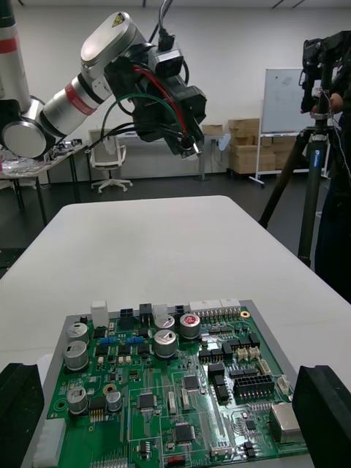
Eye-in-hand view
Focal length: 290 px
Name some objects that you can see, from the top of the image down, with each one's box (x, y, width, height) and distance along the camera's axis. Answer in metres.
- black camera tripod: [259, 31, 92, 236], 0.910 m
- whiteboard: [260, 69, 54, 66], 4.143 m
- cardboard box: [228, 118, 32, 14], 4.886 m
- cardboard box: [202, 124, 21, 12], 4.882 m
- white office chair: [90, 137, 43, 57], 4.271 m
- cardboard box: [260, 137, 12, 10], 4.777 m
- cardboard box: [229, 146, 28, 28], 4.883 m
- green circuit board: [47, 308, 260, 160], 0.192 m

